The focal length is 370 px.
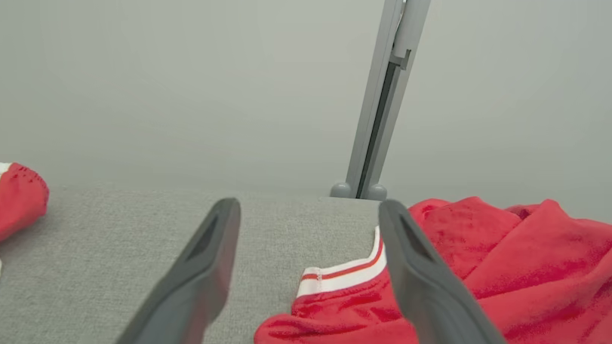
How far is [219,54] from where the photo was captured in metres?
0.61

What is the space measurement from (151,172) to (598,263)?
66.1 centimetres

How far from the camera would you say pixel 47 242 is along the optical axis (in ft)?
0.93

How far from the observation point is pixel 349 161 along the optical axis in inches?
28.00

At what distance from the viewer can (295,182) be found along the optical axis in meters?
0.72

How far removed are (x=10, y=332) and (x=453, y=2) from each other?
68.1cm

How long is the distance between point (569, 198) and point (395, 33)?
0.56 meters

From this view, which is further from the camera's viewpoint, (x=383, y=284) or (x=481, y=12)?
(x=481, y=12)

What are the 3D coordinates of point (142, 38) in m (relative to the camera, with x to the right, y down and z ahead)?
(-0.253, -0.207, 0.587)

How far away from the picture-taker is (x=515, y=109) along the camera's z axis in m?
0.70

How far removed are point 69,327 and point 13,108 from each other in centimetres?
56.2

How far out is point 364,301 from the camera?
0.813 feet

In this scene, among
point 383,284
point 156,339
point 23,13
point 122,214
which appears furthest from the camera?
point 23,13

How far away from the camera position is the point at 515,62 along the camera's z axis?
0.66 metres

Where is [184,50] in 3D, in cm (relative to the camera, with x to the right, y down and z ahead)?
(-19.2, -19.2, 60.0)

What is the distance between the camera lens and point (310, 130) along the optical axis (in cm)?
67.5

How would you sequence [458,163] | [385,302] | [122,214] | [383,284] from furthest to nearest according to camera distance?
[458,163] > [122,214] > [383,284] > [385,302]

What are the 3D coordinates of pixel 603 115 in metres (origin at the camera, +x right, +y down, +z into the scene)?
(0.600, -0.114, 0.714)

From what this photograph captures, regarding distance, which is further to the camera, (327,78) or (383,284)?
(327,78)

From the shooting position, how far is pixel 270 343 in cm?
19.6

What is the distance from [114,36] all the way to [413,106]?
51.0 centimetres

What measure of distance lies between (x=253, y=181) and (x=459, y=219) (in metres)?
0.47

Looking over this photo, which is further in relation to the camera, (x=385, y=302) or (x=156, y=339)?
(x=385, y=302)
